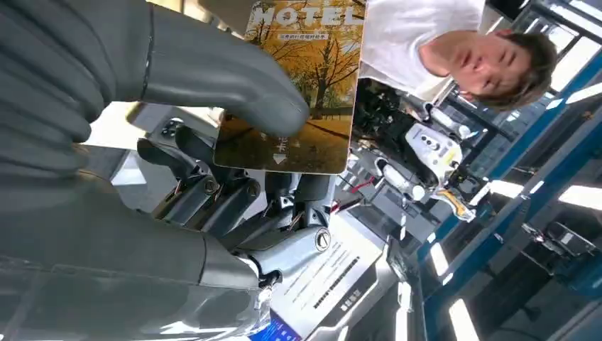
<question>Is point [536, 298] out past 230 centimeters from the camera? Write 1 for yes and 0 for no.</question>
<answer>1</answer>
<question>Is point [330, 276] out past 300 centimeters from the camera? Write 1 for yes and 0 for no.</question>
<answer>1</answer>
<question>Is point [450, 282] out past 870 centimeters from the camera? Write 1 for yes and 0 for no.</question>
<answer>0</answer>
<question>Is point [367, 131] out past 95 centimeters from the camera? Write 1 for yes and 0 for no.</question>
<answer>1</answer>
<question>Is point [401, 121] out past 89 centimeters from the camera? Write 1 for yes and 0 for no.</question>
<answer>1</answer>
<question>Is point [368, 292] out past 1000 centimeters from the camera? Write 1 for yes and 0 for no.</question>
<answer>0</answer>
